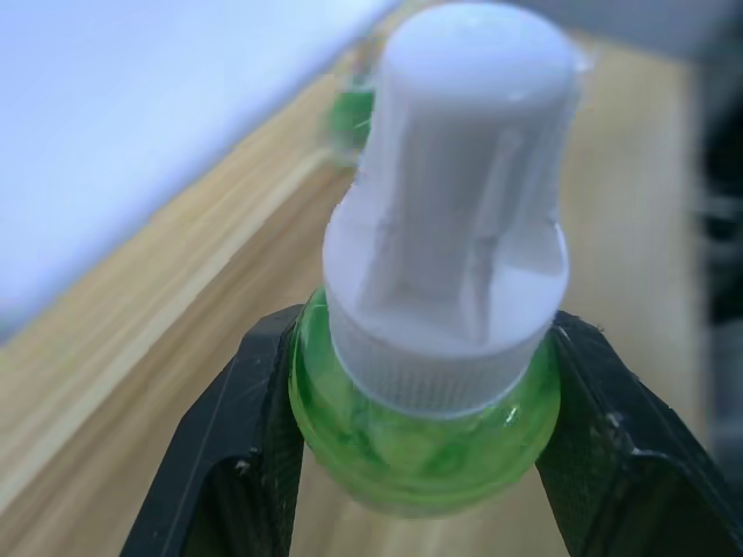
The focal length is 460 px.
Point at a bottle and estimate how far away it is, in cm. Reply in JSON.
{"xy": [424, 382], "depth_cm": 5.6}
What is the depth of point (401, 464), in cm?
6.2
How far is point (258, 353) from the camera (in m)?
0.07
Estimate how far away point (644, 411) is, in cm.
6.1
